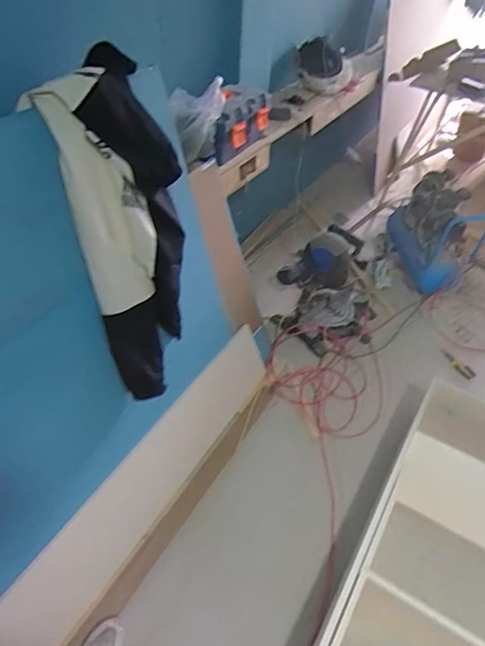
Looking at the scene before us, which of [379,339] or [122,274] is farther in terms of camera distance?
[379,339]

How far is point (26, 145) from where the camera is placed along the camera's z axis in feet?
3.289

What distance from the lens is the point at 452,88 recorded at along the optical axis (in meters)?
2.447

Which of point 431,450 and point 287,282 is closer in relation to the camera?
point 431,450

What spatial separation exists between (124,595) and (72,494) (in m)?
0.431

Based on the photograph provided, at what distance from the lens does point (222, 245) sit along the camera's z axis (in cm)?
171.4

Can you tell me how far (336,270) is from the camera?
213.0cm

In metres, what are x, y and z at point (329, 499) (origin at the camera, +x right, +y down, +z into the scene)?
(0.305, 0.622, 1.609)

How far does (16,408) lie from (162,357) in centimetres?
42.8

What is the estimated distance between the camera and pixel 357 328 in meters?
2.195

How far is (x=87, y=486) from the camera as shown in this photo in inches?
47.95

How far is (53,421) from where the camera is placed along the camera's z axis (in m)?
1.146

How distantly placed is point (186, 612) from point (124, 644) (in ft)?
0.648

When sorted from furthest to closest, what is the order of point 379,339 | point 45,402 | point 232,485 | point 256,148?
point 379,339 > point 256,148 > point 232,485 > point 45,402

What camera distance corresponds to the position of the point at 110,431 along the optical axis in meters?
1.242

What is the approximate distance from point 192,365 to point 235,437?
342 mm

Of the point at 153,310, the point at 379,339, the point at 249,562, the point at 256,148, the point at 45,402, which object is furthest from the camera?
the point at 379,339

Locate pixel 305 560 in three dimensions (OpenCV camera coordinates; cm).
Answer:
(20.2, 76.7, 147.8)

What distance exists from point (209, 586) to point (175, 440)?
48.1 cm

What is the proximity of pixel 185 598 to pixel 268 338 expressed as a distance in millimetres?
1116

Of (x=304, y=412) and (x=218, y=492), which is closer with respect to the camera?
(x=218, y=492)

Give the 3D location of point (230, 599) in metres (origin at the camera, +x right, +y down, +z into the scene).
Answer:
(-0.038, 0.852, 1.406)

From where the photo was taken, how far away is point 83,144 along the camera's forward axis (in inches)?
42.71
